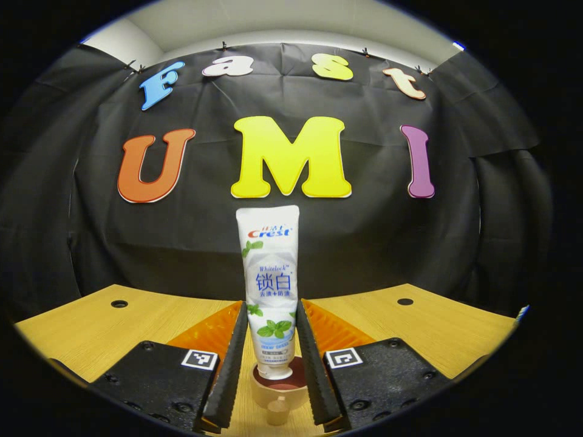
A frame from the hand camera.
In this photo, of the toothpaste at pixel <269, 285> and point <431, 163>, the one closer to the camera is the toothpaste at pixel <269, 285>.
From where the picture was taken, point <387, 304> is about 453 mm away.
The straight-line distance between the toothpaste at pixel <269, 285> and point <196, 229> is 486 mm.
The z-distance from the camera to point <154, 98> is 485 mm.
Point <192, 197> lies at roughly 521 mm from the camera.
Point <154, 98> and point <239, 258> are 800 mm apart.
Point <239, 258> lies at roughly 541 mm from the camera.
